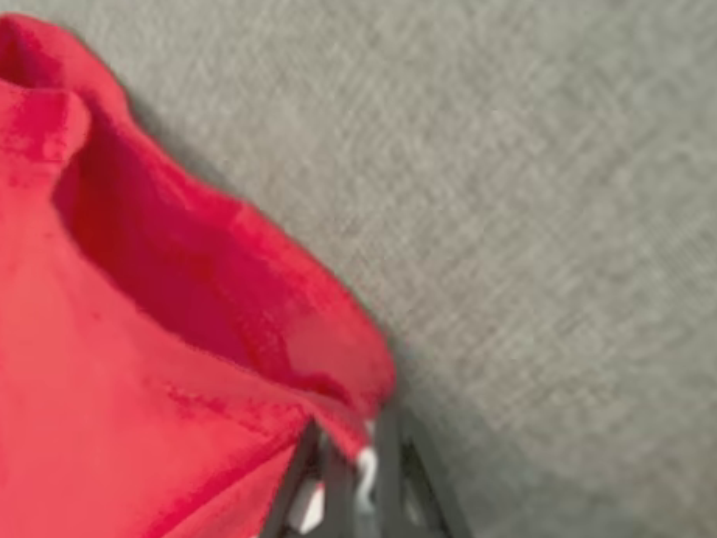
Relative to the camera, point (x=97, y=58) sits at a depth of 17 centimeters.
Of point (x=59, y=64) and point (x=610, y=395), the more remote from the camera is point (x=59, y=64).
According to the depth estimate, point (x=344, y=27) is 12 centimeters from the camera.
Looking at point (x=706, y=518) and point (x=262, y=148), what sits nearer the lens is point (x=706, y=518).
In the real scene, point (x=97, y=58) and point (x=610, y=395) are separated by 13 centimeters, point to point.
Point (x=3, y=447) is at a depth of 18 centimeters.
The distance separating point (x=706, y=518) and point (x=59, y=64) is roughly 16 centimeters.
